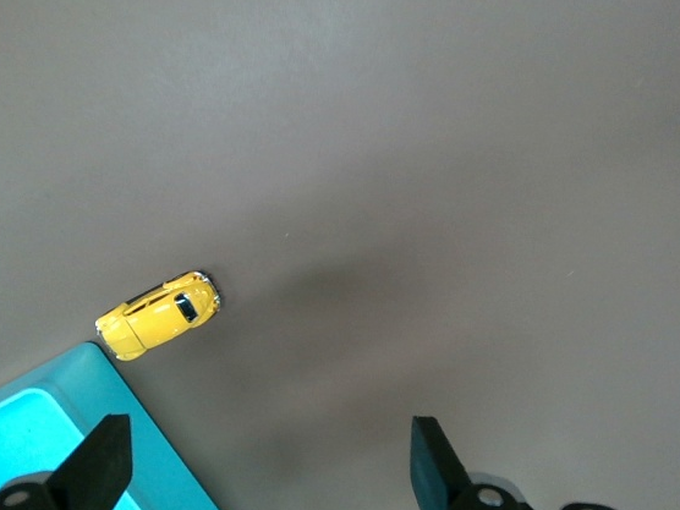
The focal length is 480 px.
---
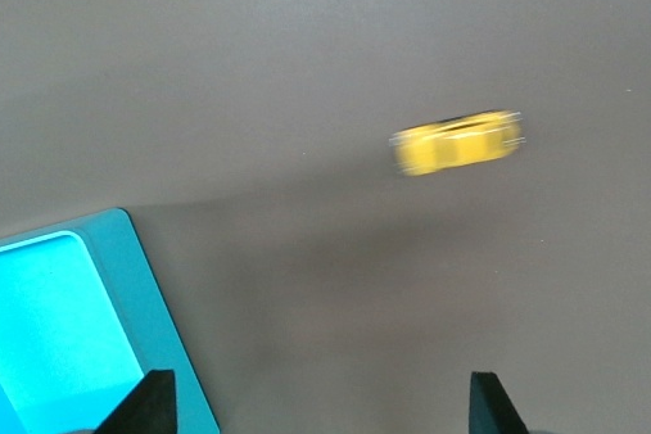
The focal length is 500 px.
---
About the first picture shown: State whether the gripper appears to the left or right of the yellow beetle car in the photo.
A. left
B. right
B.
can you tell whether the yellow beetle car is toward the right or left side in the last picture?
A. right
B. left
A.
